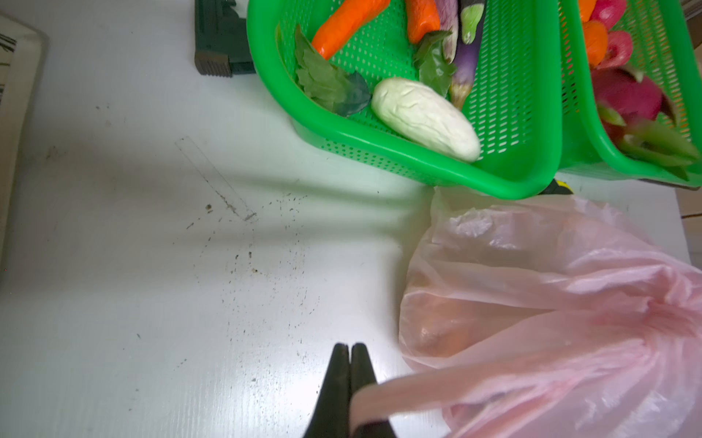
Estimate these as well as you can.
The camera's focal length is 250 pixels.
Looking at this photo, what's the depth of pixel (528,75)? 24.5 centimeters
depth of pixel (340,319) 22.6 centimeters
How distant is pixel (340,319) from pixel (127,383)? 16.0 centimeters
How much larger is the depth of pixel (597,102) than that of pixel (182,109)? 9.1 centimeters
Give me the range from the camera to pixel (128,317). 17.8 centimeters
